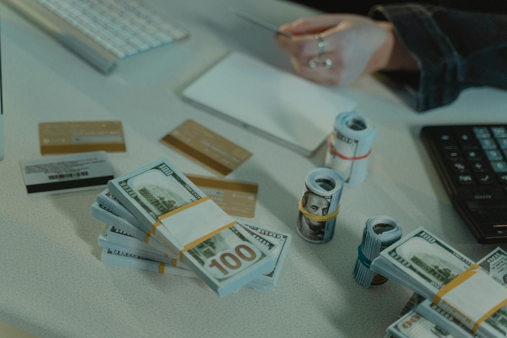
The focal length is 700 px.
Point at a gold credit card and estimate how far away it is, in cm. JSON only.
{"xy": [206, 148], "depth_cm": 71.7}
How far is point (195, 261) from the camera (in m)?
0.54
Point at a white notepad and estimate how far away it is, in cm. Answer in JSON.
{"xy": [270, 101], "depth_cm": 77.9}
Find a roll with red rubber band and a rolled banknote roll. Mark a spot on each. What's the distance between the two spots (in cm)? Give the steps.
Roll with red rubber band: pixel (350, 147), depth: about 66.0 cm
Rolled banknote roll: pixel (320, 205), depth: about 60.6 cm
Gap in the image plane: about 6.3 cm
Depth gap = 66.0 - 60.6 = 5.4 cm
Straight-line distance = sqrt(gap in the image plane^2 + depth gap^2) = sqrt(6.3^2 + 5.4^2) = 8.3 cm
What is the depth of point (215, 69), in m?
0.82
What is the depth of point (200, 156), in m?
0.71
